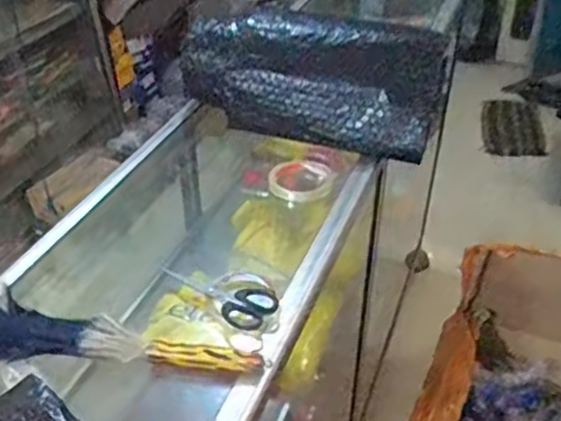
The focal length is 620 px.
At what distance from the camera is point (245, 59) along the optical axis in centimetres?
102.8

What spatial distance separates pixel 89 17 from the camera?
2704mm

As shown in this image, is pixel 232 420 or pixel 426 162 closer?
pixel 232 420

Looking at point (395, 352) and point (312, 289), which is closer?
point (312, 289)

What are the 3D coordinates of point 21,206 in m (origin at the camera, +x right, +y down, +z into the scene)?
(-1.012, -0.015, 2.361)

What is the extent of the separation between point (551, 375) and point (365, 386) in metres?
0.671

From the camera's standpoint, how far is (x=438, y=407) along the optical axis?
0.917m

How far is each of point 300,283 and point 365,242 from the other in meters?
0.307

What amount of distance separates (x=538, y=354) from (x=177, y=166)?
2.469ft

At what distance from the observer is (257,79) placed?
3.328ft

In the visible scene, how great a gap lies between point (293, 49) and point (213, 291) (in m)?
0.473

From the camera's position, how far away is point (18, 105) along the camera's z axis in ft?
8.177

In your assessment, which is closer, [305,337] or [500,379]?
[305,337]

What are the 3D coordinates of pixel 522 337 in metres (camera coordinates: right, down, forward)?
(0.418, 0.222, 1.121)

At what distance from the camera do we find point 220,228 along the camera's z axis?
1.325 m

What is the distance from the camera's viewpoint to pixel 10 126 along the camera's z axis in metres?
2.469

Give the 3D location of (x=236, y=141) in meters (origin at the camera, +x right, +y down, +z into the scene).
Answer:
(-0.093, -0.142, 1.302)

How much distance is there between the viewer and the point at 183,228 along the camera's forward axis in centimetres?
130.1

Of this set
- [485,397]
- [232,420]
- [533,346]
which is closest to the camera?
[232,420]

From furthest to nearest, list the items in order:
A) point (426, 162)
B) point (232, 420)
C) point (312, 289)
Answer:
point (426, 162) > point (312, 289) > point (232, 420)

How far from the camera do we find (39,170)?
2616 millimetres

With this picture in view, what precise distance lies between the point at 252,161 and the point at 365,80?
0.420 m

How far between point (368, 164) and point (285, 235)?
0.224 m
